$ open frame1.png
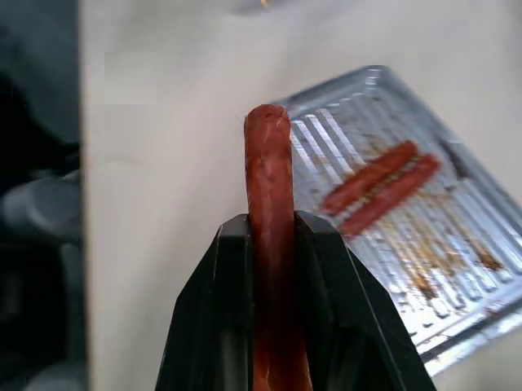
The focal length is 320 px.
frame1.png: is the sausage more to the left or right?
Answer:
right
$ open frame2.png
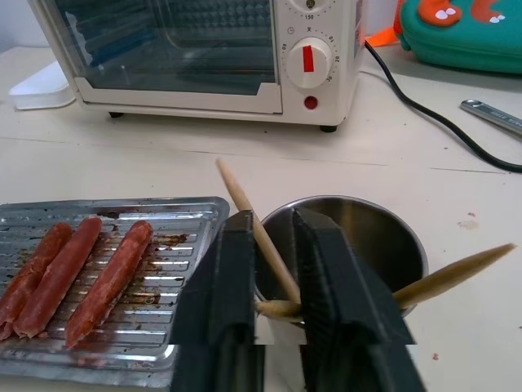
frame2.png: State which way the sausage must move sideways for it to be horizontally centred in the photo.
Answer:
right
